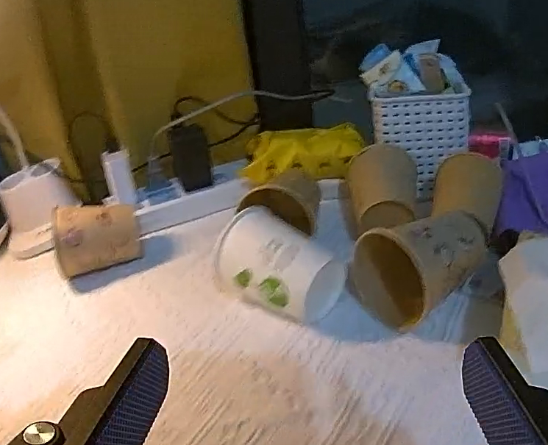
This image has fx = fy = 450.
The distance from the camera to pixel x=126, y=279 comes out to 16 inches.
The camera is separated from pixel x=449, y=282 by 11 inches.
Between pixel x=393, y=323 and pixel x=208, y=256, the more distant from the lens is pixel x=208, y=256.
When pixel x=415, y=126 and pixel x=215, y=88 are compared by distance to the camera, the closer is pixel x=415, y=126.
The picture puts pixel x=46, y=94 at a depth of 18 inches.
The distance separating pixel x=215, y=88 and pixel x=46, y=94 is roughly 8 inches.
